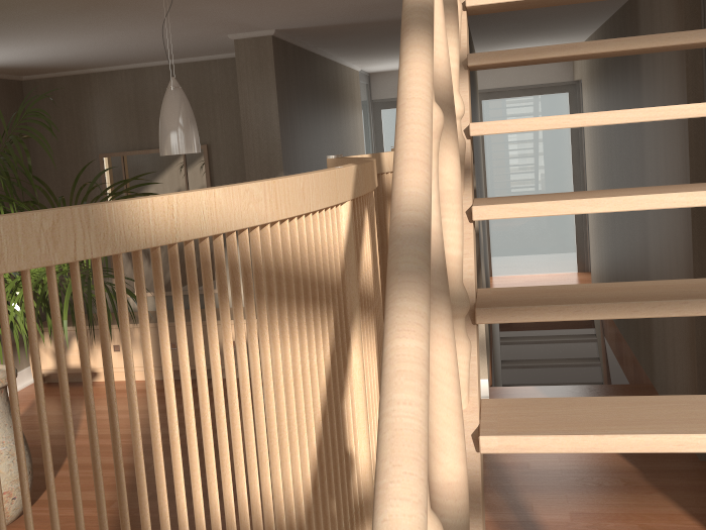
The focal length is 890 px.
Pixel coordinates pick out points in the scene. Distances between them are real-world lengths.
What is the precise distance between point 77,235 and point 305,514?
55 cm

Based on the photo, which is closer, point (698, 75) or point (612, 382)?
point (698, 75)

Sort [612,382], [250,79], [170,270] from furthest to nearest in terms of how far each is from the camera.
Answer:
[612,382], [250,79], [170,270]

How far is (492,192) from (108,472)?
6397mm

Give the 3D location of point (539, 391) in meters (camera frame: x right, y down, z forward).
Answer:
(1.17, 0.80, 5.78)

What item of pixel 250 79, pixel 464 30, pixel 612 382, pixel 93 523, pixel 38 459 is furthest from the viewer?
pixel 612 382

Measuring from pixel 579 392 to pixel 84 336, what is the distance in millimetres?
5198

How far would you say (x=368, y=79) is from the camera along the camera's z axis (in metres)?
10.1

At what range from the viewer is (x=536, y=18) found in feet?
20.6

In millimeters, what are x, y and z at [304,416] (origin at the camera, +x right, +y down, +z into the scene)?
(-63, 194, 1151)

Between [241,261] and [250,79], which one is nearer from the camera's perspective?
[241,261]

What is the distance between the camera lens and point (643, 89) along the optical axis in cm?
538

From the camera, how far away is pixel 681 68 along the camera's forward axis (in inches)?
170

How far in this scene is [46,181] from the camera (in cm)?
710

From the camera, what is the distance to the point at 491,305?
5.52ft

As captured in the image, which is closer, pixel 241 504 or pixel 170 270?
pixel 170 270

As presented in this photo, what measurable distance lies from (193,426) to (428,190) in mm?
351

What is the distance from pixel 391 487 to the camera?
26.1 inches

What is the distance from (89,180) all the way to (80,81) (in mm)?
785

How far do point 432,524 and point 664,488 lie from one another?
12.4 feet

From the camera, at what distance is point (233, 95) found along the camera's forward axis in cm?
676

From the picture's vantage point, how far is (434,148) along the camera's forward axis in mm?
1096

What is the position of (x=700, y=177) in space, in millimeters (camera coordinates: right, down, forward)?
(1610, -410, 4270)
